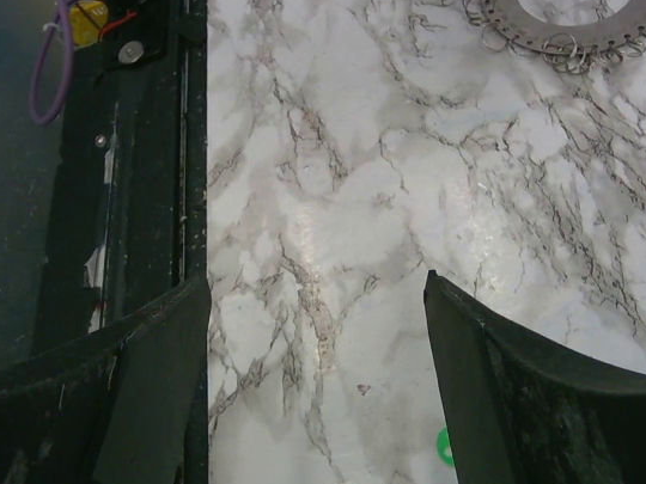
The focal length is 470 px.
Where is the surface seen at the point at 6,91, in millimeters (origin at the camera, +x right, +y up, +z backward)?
(-345, 165, -511)

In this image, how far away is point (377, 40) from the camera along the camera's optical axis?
0.395m

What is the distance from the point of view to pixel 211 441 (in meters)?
0.313

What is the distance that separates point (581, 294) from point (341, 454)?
175mm

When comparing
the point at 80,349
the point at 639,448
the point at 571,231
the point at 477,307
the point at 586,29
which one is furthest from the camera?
the point at 586,29

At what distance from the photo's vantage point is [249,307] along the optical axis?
1.115 feet

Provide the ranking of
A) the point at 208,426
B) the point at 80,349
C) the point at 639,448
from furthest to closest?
the point at 208,426, the point at 80,349, the point at 639,448

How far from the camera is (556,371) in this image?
0.248 ft

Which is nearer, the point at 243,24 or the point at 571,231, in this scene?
the point at 571,231

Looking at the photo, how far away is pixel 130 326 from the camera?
0.104 meters

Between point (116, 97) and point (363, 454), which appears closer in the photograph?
point (363, 454)

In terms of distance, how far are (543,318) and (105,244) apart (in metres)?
0.337

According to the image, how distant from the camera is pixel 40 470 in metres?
0.066

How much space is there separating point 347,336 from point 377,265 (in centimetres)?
5.2

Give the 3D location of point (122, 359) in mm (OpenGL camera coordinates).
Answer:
(-37, -22, -89)

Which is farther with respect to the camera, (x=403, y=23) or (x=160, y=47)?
(x=160, y=47)

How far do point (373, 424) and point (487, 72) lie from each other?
0.880 ft

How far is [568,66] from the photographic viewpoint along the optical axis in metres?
0.335

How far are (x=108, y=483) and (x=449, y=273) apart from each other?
25.5 centimetres

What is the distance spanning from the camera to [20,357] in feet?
1.241

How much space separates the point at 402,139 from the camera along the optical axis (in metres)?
0.353

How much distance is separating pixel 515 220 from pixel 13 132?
48.9 cm

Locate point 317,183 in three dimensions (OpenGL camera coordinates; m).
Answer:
(-0.004, 0.045, -0.361)
